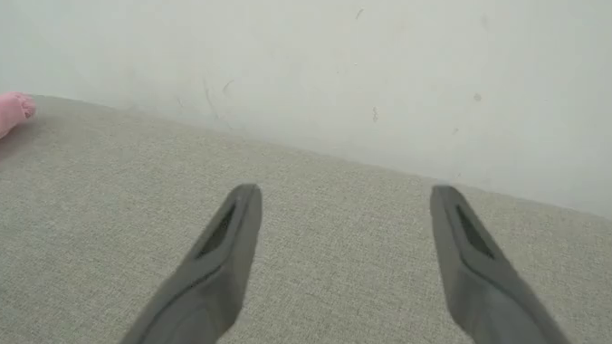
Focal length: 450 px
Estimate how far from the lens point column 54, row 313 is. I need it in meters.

I'd estimate 0.282 meters.

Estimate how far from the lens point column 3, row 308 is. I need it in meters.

I'd estimate 0.288 meters.

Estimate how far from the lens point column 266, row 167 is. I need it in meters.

I'd estimate 0.446 meters.

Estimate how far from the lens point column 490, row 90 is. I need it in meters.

I'd estimate 0.491 meters.

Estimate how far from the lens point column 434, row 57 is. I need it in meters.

I'd estimate 0.505 meters.

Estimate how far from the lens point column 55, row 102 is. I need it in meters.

I'd estimate 0.640 meters.

